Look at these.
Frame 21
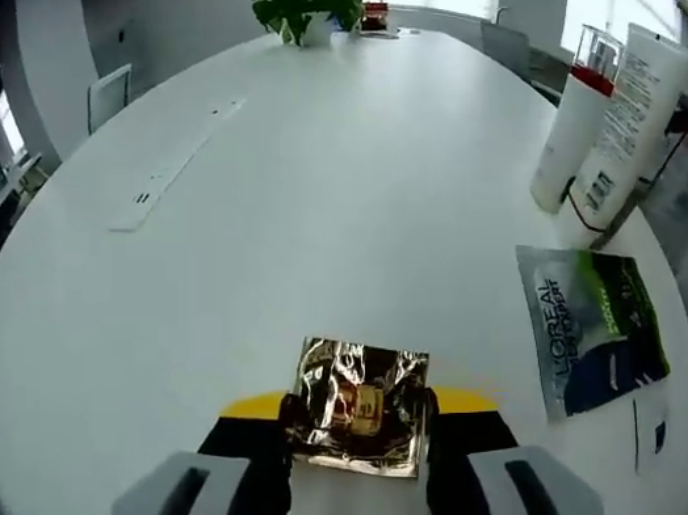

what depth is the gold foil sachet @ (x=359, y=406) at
105mm
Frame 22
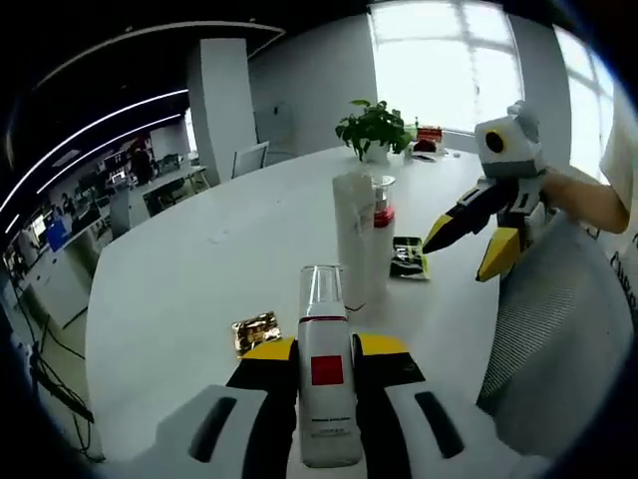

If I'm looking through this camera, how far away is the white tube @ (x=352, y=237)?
181mm
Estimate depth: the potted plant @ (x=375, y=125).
854mm
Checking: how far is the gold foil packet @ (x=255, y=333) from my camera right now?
249mm
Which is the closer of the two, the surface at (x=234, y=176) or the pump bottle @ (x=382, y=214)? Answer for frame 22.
the pump bottle @ (x=382, y=214)
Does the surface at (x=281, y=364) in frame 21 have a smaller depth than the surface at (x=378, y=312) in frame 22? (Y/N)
Y
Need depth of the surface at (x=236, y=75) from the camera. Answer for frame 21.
506mm
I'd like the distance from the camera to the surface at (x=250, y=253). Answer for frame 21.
172mm
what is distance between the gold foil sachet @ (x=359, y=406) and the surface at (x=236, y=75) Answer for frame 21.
679mm
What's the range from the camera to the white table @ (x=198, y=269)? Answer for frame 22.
376mm
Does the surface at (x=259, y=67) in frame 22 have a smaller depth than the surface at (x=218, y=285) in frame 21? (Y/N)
N
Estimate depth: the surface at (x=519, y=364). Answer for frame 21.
118mm
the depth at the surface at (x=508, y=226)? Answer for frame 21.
178mm
